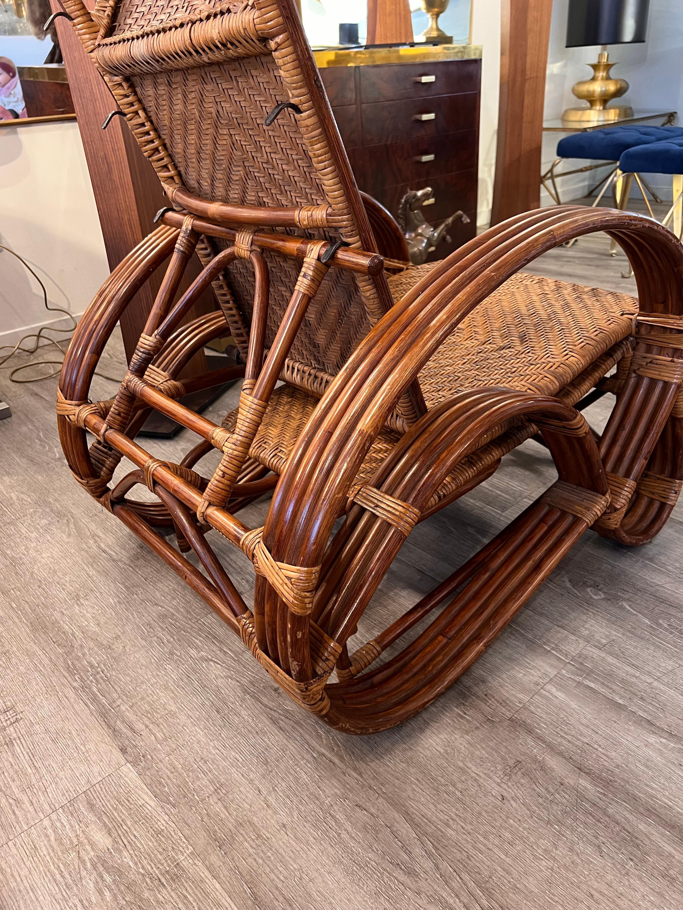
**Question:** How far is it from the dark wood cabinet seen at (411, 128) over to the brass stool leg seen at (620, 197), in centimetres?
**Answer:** It comes to 95.1 centimetres.

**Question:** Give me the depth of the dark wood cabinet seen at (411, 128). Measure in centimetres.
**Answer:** It's about 362.4 centimetres away.

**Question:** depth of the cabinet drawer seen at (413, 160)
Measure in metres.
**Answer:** Roughly 3.694 metres from the viewpoint.

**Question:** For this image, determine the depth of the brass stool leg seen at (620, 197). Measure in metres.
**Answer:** Its depth is about 3.963 metres.

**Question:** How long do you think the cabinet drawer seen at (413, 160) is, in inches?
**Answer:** Best guess, 18.5 inches.

